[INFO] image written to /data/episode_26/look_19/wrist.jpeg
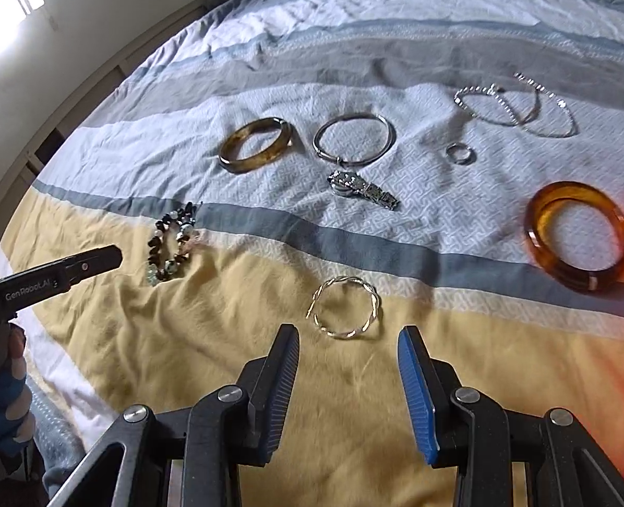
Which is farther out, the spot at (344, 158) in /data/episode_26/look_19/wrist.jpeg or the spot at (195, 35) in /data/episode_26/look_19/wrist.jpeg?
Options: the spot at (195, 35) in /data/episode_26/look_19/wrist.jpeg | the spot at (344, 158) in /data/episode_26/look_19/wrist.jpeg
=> the spot at (195, 35) in /data/episode_26/look_19/wrist.jpeg
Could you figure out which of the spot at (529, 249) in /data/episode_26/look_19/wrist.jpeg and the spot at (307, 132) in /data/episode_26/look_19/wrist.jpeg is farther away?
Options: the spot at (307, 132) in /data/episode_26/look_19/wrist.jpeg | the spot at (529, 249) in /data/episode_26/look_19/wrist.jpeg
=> the spot at (307, 132) in /data/episode_26/look_19/wrist.jpeg
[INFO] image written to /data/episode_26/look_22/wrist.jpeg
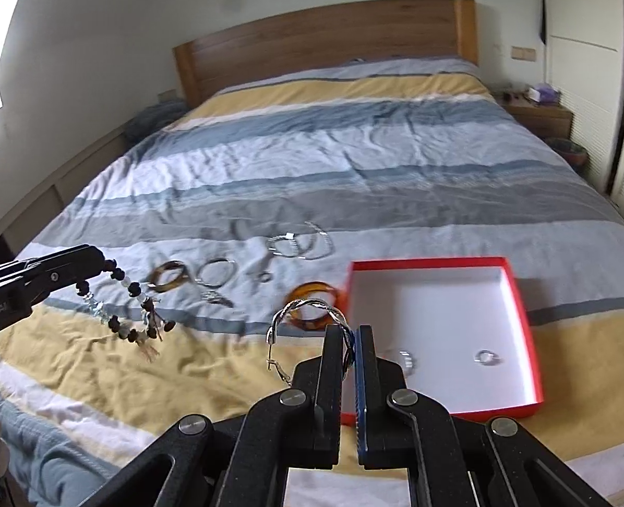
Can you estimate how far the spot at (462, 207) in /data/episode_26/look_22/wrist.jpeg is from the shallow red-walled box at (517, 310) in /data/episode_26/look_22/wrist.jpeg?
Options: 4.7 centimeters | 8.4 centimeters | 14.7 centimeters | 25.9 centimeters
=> 25.9 centimeters
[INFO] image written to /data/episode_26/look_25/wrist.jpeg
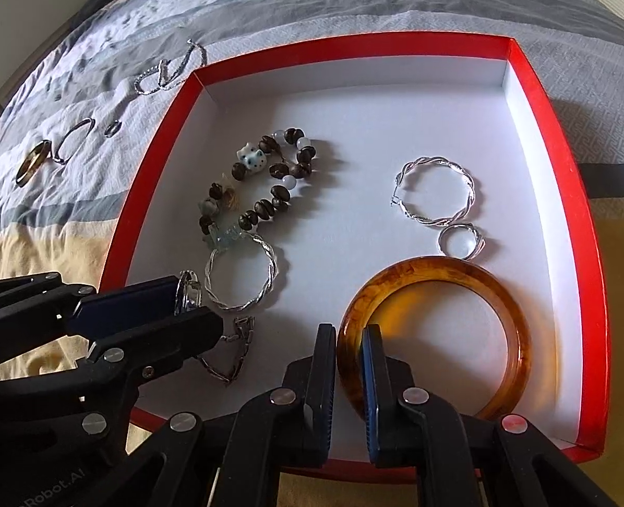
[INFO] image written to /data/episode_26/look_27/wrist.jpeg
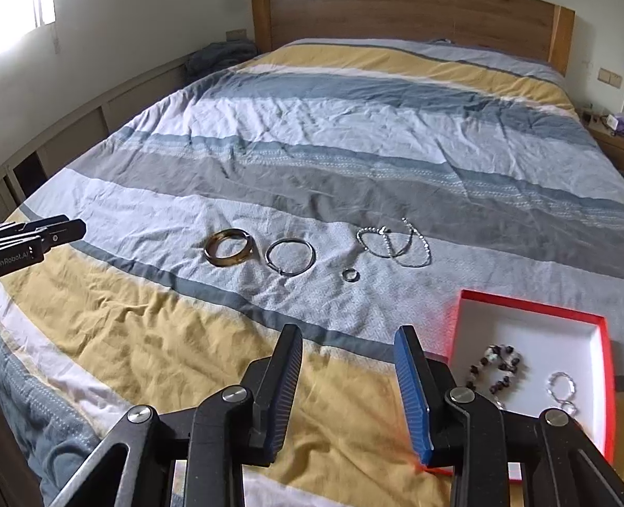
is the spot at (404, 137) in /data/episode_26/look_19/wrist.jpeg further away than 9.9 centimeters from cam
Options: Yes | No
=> Yes
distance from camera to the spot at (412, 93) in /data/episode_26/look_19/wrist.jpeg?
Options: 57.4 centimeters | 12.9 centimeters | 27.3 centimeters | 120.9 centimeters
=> 27.3 centimeters
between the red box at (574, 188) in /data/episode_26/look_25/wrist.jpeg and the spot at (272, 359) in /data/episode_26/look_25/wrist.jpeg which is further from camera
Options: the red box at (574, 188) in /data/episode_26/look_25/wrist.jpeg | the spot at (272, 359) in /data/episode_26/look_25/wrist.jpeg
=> the spot at (272, 359) in /data/episode_26/look_25/wrist.jpeg
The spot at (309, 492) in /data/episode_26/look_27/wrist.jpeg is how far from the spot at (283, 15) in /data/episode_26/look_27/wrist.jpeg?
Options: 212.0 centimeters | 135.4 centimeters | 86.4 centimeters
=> 212.0 centimeters
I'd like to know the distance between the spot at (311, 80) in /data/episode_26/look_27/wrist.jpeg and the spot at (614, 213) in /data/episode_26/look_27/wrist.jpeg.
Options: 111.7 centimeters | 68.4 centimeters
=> 111.7 centimeters
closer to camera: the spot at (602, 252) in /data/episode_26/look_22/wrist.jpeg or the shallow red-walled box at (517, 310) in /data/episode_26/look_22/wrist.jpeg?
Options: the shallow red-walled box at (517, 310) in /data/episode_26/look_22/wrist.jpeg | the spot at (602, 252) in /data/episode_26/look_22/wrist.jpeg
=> the shallow red-walled box at (517, 310) in /data/episode_26/look_22/wrist.jpeg
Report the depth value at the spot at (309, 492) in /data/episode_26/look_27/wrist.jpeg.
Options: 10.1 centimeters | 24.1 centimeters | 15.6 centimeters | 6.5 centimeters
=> 24.1 centimeters
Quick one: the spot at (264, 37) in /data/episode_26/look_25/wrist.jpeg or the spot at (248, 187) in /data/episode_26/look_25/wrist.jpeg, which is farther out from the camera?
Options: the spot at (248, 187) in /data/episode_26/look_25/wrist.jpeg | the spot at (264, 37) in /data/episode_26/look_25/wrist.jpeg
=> the spot at (264, 37) in /data/episode_26/look_25/wrist.jpeg
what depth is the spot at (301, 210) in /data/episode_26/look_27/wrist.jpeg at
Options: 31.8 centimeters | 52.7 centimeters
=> 52.7 centimeters
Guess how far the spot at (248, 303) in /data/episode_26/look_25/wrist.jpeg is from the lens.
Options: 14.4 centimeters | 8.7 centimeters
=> 14.4 centimeters
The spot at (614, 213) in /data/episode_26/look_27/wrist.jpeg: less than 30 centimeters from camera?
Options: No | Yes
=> No
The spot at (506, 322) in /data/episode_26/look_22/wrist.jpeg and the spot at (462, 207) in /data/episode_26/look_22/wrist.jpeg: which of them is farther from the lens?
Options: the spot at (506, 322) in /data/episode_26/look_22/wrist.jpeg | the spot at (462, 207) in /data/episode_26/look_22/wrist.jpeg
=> the spot at (462, 207) in /data/episode_26/look_22/wrist.jpeg
